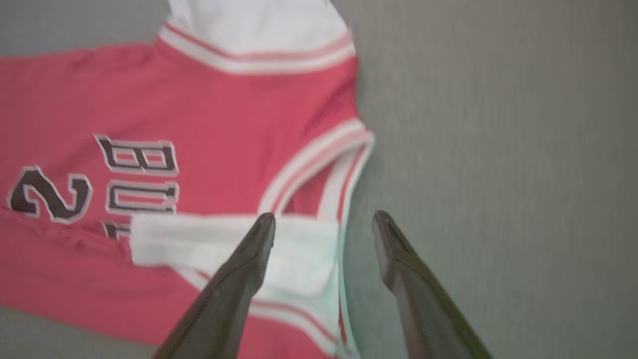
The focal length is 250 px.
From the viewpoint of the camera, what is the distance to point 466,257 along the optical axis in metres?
0.171

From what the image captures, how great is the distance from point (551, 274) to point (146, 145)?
31.6 centimetres

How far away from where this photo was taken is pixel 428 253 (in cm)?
17.2

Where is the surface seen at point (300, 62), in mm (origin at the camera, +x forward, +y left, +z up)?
(191, 15, 107)

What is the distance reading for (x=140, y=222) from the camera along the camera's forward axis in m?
0.170

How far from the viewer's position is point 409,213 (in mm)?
176

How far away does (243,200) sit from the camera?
0.587 feet

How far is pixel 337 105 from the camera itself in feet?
0.599

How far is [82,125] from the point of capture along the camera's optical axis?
196 mm

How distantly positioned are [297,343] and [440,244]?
0.399 feet

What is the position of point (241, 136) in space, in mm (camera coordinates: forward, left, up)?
(186, 59, 48)

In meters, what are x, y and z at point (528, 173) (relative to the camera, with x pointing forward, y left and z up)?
(0.178, -0.154, 0.020)

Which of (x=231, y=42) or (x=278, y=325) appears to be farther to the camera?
(x=231, y=42)

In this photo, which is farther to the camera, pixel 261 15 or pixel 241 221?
pixel 261 15

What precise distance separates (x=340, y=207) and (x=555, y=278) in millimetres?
161

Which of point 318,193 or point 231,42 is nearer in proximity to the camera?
point 318,193

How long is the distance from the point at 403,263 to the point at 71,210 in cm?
24.6

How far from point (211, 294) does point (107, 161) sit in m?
0.194

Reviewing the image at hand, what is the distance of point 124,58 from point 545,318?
0.391 meters

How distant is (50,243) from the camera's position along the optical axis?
0.182 meters

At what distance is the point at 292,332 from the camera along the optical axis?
17.0 cm
